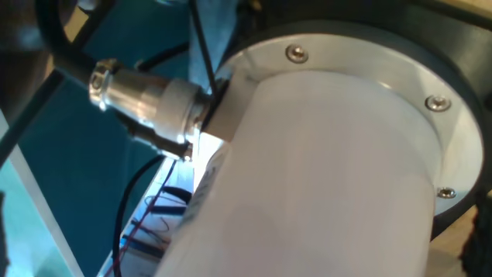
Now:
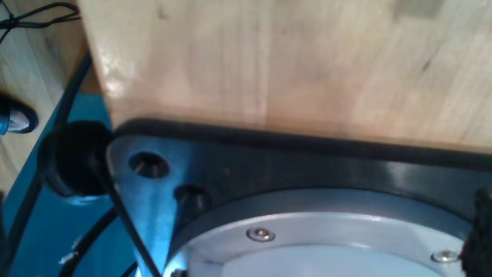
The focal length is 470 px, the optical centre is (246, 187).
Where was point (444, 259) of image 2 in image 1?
[435, 107]
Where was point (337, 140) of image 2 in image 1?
out of view
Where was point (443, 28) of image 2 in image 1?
out of view
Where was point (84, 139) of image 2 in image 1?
out of view
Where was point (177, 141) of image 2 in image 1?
out of view
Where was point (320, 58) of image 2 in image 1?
out of view
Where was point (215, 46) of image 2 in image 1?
out of view
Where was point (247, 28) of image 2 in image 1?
out of view
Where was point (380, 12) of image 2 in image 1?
out of view
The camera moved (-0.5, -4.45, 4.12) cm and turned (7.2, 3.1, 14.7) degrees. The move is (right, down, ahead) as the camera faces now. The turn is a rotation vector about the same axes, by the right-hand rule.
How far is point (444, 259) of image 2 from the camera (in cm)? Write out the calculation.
In image 1: (435, 107)
Lens distortion: small
Without the rotation = (435, 107) rotated by (-7.2, -3.1, -14.7) degrees = (385, 127)
Parallax in y = 127 − 259 = -132 px
Pixels from centre = 127 − 187 = -60 px
Depth = (focal length × move down − pixels from centre × move ahead) / parallax = (470 × (-4.45) − (-60) × 4.12) / (-132) = (-2091.5 − (-247.2)) / (-132) = -1844.3 / (-132) = 14.0 cm
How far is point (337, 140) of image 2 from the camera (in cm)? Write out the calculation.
In image 1: out of view, so can't triangulate
Depth ≈ 13.1 cm
